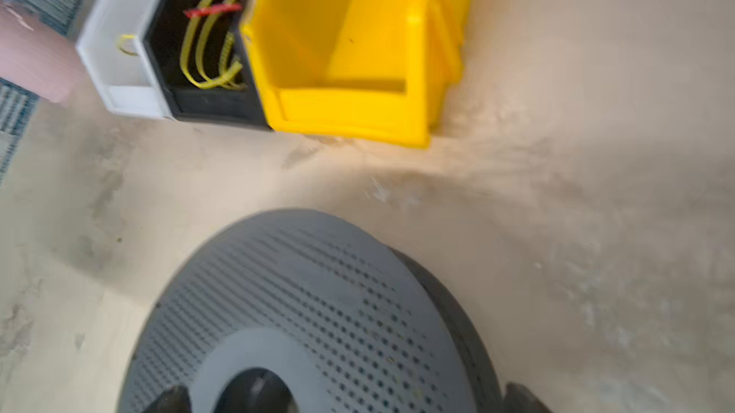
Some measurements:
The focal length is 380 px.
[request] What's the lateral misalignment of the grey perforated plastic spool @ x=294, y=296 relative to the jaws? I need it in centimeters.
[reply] 2.3 centimetres left, roughly.
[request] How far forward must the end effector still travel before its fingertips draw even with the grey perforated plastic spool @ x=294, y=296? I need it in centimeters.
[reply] About 7.7 centimetres along the axis.
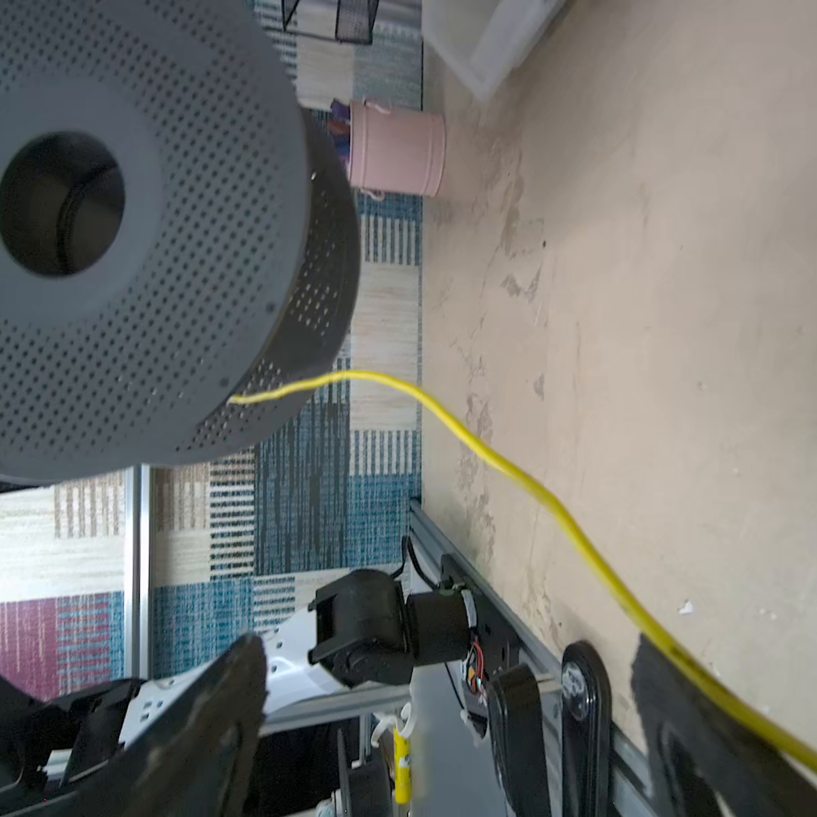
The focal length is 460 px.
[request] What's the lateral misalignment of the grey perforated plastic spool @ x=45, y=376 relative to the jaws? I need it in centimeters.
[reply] 14.0 centimetres left, roughly.
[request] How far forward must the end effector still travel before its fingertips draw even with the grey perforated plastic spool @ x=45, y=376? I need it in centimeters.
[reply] About 8.8 centimetres along the axis.
